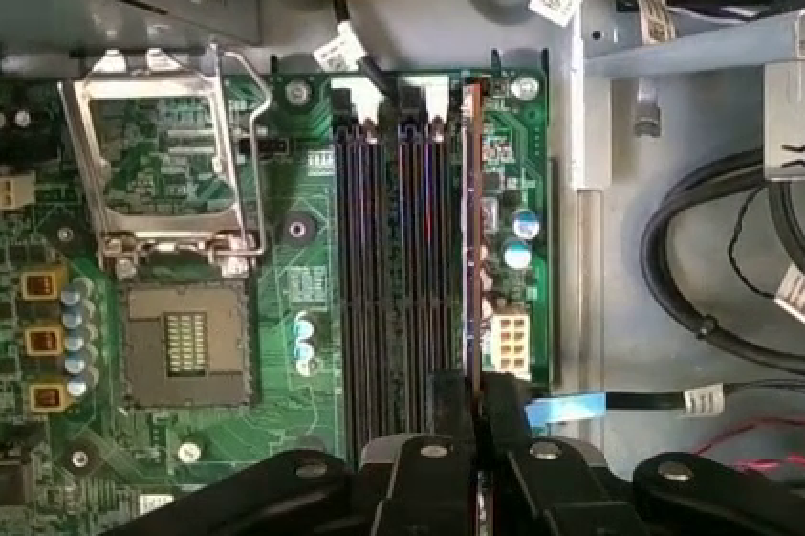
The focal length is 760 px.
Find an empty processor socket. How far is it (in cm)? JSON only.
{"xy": [194, 355], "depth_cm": 24.5}
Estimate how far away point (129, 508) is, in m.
0.25
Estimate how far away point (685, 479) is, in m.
0.10
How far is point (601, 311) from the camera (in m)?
0.26
